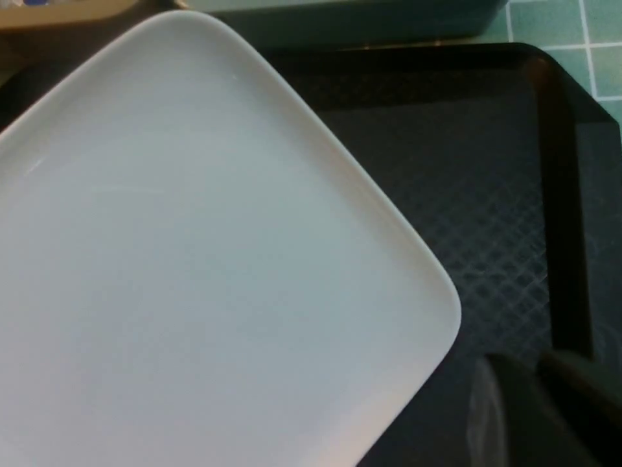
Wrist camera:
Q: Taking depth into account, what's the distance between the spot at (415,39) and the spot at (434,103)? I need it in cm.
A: roughly 4.9 cm
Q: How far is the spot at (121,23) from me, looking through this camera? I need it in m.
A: roughly 0.352 m
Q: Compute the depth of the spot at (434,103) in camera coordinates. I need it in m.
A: roughly 0.392 m
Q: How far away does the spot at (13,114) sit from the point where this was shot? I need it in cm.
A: roughly 42.7 cm
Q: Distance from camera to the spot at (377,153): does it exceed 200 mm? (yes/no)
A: yes
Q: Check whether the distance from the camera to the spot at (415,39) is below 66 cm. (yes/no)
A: yes
